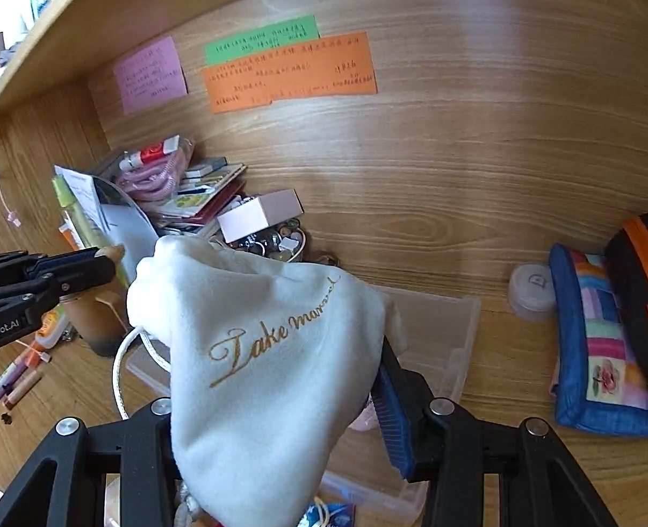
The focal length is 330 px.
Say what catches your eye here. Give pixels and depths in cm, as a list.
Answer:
- white drawstring pouch [273,368]: 8.7 cm

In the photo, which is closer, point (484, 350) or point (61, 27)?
point (61, 27)

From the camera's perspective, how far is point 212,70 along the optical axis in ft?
1.088

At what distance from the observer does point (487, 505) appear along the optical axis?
0.172 m

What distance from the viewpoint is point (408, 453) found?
6.9cm

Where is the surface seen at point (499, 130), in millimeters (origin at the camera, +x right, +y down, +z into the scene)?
(168, -124, 265)

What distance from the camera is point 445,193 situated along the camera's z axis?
0.327 meters

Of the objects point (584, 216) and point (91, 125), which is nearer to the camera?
point (584, 216)

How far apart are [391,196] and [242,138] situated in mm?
194

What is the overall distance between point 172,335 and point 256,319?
0.083 feet

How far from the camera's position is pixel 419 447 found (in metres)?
0.070

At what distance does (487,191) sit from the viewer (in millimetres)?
306

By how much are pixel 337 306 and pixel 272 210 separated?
0.264 m

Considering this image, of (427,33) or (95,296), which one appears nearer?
(427,33)

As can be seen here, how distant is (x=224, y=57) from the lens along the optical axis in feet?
1.038

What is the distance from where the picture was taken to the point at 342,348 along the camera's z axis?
95mm

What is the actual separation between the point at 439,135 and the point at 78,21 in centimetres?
34.0

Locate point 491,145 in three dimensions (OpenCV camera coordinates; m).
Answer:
(0.163, -0.112, 0.276)
